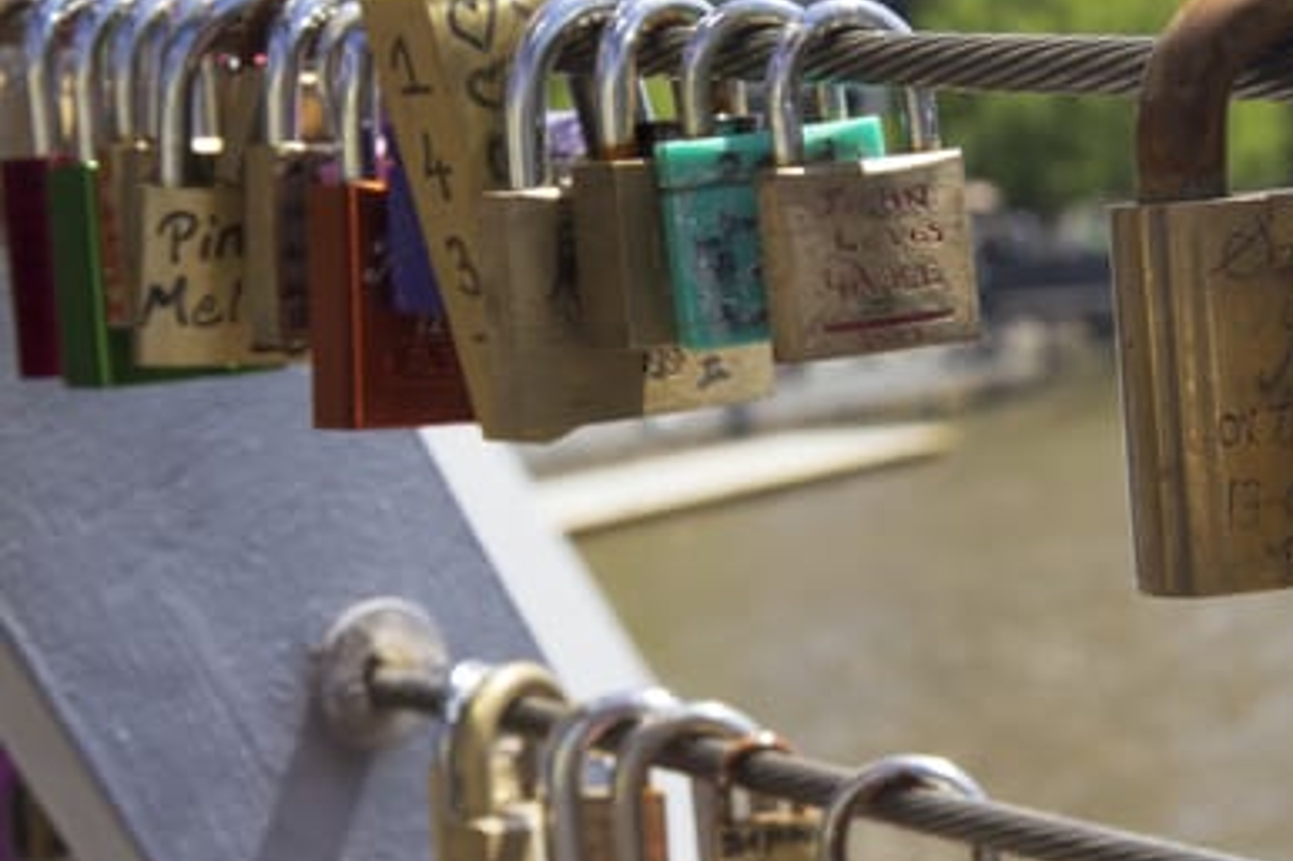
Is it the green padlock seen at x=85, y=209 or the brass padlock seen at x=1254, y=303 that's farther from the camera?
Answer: That would be the green padlock.
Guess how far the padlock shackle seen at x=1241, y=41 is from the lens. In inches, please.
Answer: 23.5 in from the camera.
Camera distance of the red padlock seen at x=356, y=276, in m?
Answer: It's roughly 0.729 m from the lens.
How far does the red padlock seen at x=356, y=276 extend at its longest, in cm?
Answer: It measures roughly 6.7 cm.
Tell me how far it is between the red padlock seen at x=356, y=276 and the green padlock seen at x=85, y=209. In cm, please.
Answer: Around 7.1 cm.
